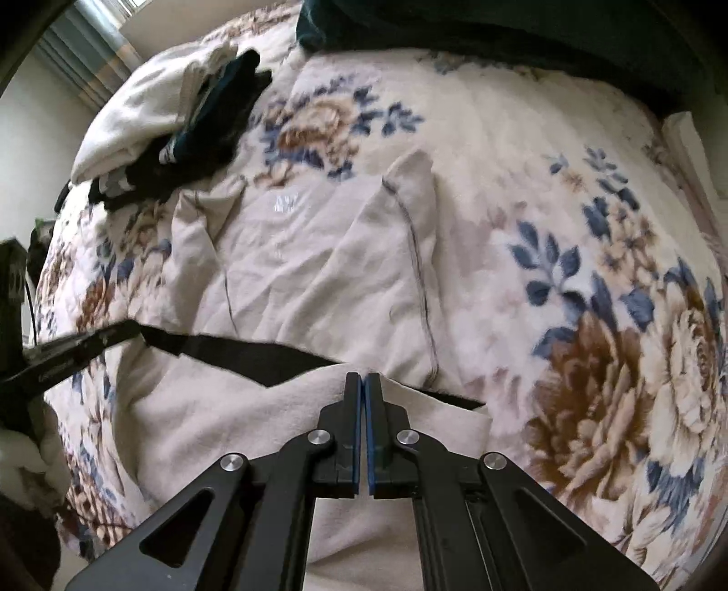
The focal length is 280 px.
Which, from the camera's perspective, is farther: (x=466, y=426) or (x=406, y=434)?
(x=466, y=426)

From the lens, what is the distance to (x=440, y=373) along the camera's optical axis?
161 millimetres

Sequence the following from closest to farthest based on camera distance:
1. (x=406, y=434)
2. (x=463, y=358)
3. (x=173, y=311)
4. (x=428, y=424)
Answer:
(x=406, y=434) → (x=428, y=424) → (x=463, y=358) → (x=173, y=311)

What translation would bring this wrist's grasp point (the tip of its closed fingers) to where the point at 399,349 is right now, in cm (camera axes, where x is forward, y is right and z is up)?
(3.5, 2.1, 1.3)

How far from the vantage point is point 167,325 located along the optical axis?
8.55 inches

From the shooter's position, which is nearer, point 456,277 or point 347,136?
point 456,277

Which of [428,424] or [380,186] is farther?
[380,186]

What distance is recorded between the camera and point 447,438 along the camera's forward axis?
134 millimetres

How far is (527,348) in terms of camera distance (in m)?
0.172

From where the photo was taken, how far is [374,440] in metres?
0.076

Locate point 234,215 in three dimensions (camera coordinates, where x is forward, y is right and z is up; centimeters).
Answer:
(25.6, -13.0, 9.6)

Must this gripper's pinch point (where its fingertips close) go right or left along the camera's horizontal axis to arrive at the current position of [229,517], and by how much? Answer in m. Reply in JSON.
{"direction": "left", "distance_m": 0.031}

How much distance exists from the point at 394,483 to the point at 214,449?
0.146 m

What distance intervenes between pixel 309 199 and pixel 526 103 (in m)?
0.285

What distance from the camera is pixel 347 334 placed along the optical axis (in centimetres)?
18.2

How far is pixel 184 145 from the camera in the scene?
0.250 meters

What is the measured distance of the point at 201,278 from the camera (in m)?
0.226

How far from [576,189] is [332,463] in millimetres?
290

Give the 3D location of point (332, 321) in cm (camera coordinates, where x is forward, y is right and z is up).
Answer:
(18.8, -1.9, -0.8)

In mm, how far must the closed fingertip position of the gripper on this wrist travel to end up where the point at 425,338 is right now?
56

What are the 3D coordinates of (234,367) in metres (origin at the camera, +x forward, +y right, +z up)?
(0.186, -0.092, -0.042)

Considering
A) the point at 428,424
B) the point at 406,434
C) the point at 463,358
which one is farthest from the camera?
the point at 463,358

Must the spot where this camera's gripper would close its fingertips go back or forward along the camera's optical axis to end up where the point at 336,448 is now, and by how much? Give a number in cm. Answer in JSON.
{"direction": "back", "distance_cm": 5.5}

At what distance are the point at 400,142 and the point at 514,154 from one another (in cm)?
11.4

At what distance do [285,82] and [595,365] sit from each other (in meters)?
0.517

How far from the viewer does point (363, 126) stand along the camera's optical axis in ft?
0.835

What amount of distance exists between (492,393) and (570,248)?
137mm
